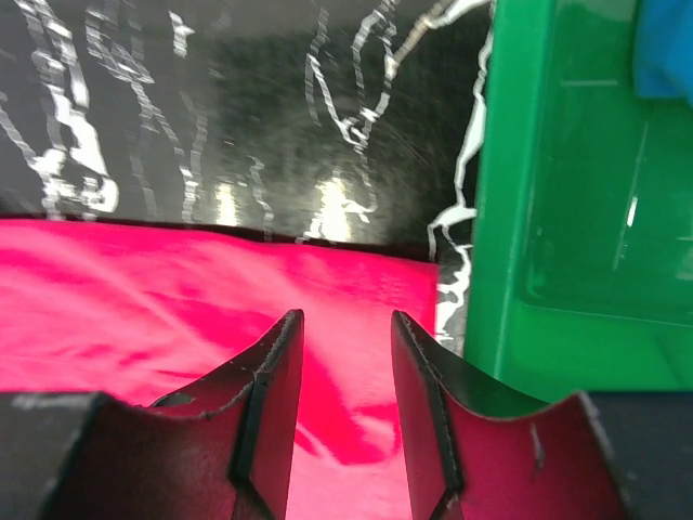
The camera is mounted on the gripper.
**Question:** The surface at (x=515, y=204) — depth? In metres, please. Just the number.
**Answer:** 0.102

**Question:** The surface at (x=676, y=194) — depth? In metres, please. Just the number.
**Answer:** 0.140

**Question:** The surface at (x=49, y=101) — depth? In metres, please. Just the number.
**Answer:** 0.217

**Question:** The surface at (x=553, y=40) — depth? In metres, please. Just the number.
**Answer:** 0.136

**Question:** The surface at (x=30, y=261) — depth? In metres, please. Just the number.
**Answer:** 0.249

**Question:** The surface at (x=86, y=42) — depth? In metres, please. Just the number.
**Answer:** 0.198

